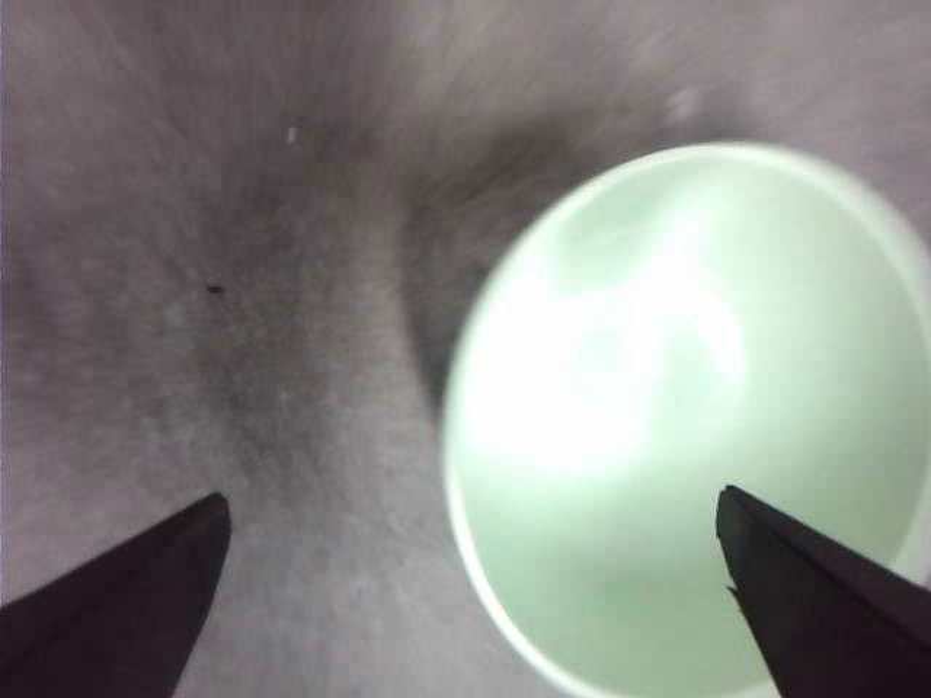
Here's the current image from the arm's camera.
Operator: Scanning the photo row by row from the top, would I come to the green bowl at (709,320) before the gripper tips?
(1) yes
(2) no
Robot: 1
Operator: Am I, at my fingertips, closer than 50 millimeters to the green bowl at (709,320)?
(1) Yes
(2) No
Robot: 2
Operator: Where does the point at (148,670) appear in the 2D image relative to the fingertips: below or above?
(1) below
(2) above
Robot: 1
